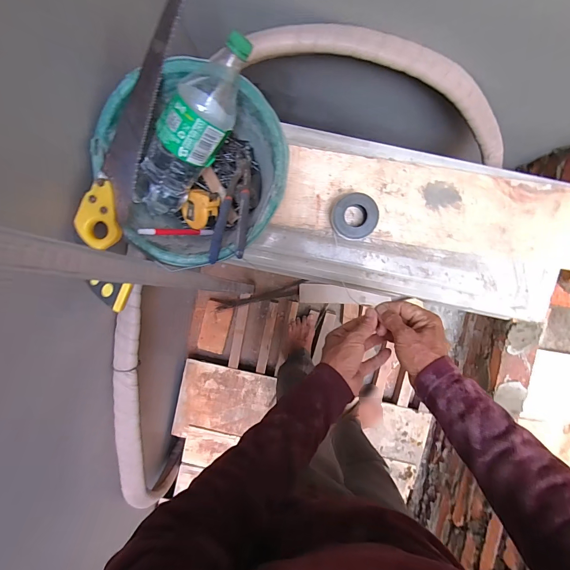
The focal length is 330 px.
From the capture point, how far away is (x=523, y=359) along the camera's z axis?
3.133 ft

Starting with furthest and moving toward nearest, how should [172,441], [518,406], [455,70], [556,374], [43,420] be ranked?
[172,441]
[556,374]
[518,406]
[455,70]
[43,420]

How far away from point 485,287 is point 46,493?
35.03 inches

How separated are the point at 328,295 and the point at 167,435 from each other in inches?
30.15

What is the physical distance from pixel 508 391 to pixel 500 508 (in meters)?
0.772

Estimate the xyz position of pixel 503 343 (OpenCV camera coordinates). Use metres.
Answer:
(0.645, 0.173, 0.962)

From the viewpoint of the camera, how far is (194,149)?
44.8 centimetres

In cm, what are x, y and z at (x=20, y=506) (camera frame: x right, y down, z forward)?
(-41.2, 34.5, 50.7)

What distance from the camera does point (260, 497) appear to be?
32.7 cm

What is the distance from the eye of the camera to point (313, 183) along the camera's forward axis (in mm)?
633

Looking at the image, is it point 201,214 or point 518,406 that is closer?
point 201,214

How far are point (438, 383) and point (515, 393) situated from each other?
2.567 ft

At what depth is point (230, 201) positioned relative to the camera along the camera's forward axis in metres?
0.524

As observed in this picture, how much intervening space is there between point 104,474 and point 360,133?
1.132 meters

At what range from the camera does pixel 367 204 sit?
59.5cm

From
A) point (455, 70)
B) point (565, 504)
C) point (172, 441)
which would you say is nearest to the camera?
point (565, 504)

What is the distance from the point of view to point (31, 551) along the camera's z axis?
0.533m

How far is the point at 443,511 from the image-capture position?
108.9 cm

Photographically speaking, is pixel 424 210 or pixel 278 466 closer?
pixel 278 466

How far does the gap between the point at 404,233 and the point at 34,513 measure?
807 mm

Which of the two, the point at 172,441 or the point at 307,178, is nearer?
the point at 307,178

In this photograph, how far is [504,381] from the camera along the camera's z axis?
958 mm

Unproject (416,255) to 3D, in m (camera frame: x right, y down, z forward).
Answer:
(0.267, -0.059, 0.660)
